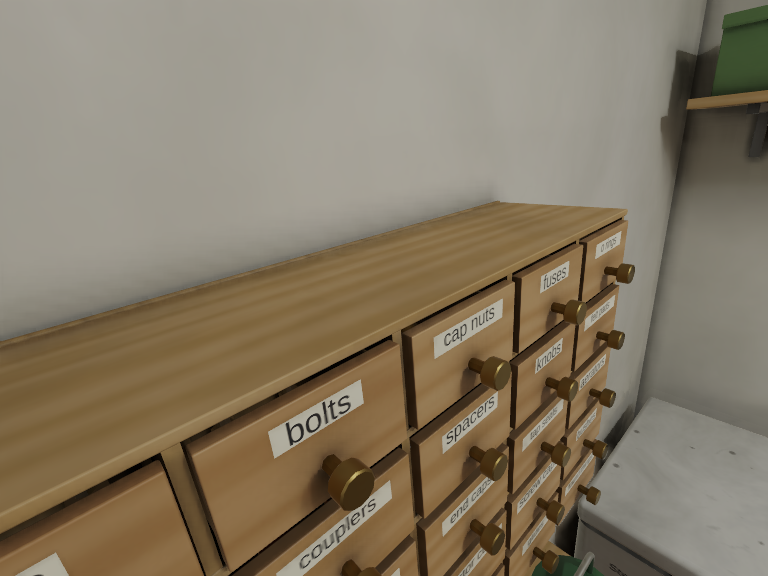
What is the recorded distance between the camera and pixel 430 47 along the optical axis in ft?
1.208

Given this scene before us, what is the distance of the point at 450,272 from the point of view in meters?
0.251

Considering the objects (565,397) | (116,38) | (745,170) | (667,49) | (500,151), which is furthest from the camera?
(745,170)

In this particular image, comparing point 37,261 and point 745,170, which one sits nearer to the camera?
point 37,261

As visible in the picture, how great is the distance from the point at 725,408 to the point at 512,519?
1.223 m

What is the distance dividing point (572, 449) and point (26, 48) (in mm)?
526

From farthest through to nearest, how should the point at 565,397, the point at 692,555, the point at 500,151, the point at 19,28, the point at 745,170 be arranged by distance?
the point at 745,170, the point at 692,555, the point at 500,151, the point at 565,397, the point at 19,28

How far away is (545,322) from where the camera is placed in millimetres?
294

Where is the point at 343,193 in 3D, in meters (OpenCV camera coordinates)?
(-0.036, -0.083, 0.336)

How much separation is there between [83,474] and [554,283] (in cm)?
28.5

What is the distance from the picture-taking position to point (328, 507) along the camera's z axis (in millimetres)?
182

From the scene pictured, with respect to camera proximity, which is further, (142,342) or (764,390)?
(764,390)

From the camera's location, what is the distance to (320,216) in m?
0.325

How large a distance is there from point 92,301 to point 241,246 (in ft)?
0.317

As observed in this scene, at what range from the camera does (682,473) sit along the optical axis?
3.010 feet

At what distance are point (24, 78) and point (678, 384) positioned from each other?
1569 millimetres

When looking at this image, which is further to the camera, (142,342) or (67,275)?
(67,275)

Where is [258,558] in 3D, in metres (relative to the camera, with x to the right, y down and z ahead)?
(-0.053, 0.114, 0.162)

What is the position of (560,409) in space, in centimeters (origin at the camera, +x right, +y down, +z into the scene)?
(16.4, 11.3, 35.6)

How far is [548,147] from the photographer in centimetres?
55.9

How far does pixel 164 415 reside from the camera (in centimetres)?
13.4

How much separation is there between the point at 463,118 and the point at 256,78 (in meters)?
0.237

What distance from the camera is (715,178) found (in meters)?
1.004
